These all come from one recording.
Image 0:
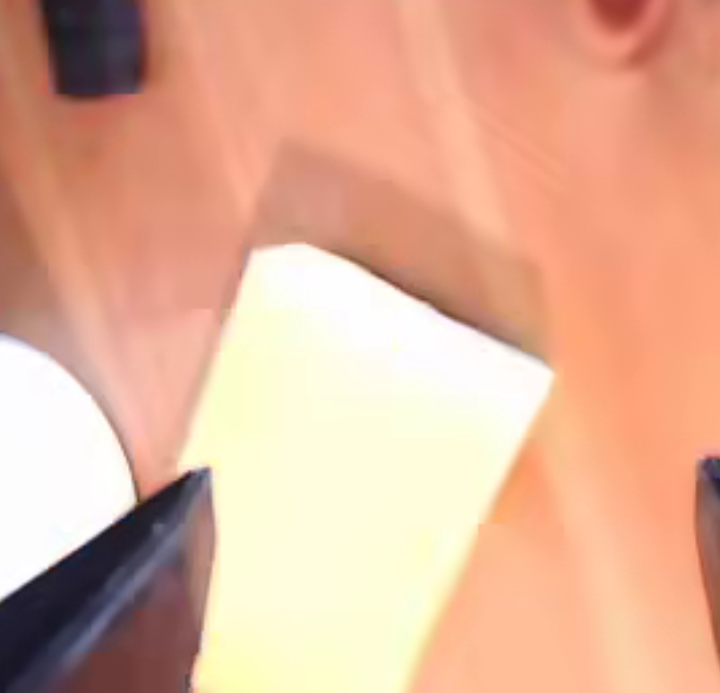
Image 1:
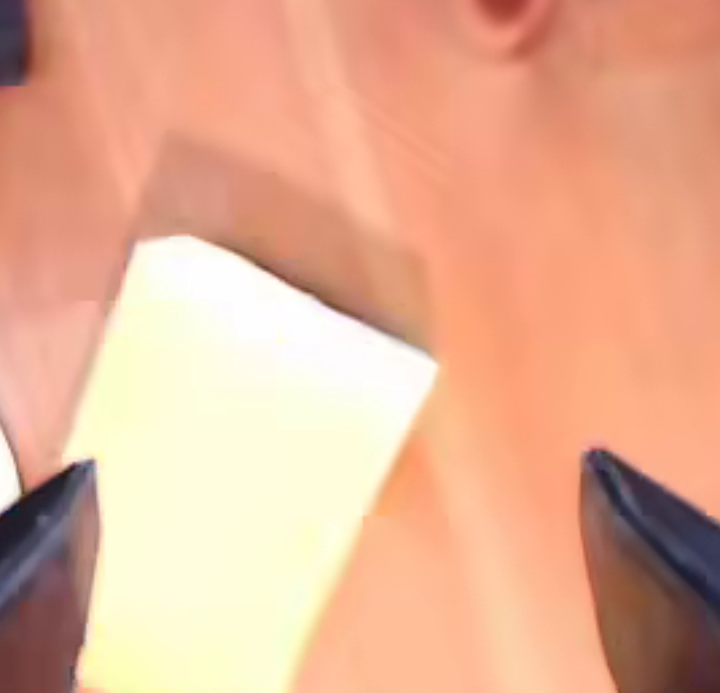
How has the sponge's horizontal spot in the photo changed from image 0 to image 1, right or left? left
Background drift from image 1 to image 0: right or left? right
